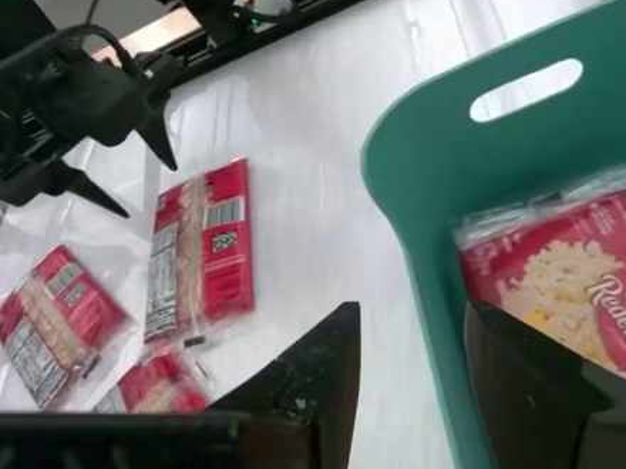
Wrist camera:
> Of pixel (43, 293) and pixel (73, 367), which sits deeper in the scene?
pixel (43, 293)
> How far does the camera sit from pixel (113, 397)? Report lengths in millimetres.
386 millimeters
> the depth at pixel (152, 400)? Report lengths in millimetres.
363 millimeters
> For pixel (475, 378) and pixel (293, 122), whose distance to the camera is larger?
pixel (293, 122)
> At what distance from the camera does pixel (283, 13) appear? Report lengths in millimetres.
524 millimeters
